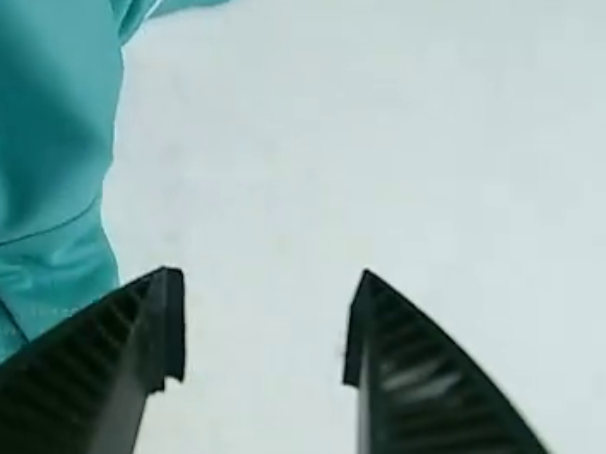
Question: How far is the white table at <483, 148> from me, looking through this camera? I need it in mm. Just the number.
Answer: 341

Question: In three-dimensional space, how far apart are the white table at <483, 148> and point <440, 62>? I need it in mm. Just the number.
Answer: 43

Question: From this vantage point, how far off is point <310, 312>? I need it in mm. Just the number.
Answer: 266

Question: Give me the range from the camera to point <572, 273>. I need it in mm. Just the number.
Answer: 338

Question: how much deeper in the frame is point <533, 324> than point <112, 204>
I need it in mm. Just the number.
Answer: 72

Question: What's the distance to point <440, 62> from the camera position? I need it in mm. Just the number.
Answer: 348

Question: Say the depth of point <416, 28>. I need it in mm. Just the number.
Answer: 349

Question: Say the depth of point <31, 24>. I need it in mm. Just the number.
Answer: 216

